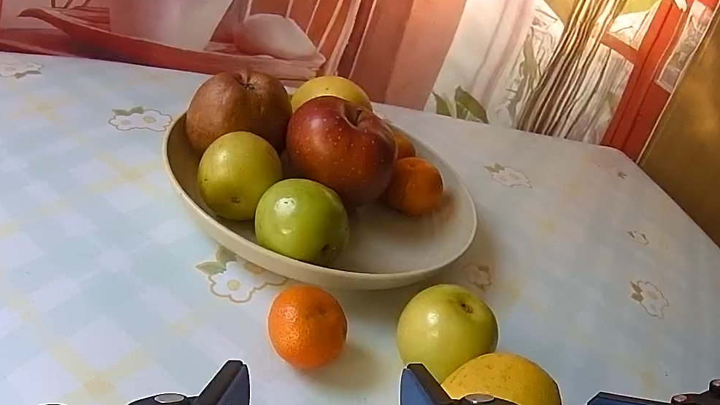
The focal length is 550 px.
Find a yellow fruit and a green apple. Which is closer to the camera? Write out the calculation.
Yellow fruit: at (512, 378), depth ≈ 19.5 cm
Green apple: at (302, 221), depth ≈ 25.1 cm
Comparison: 19.5 < 25.1
Answer: yellow fruit
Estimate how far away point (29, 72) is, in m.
0.381
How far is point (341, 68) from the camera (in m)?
0.590
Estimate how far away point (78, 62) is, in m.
0.418
